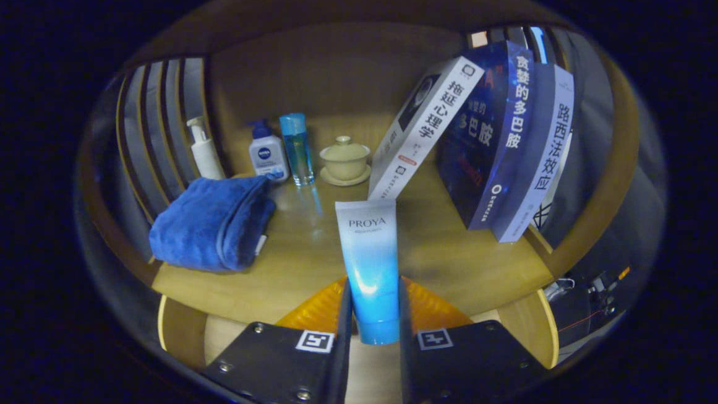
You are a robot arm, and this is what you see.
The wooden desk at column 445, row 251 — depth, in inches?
8.0
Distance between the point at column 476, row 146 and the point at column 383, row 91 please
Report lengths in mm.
214
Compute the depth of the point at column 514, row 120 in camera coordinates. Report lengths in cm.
13.4
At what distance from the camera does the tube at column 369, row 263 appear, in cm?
11.9
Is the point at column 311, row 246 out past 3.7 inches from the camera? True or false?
true
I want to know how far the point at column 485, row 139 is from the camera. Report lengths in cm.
17.9
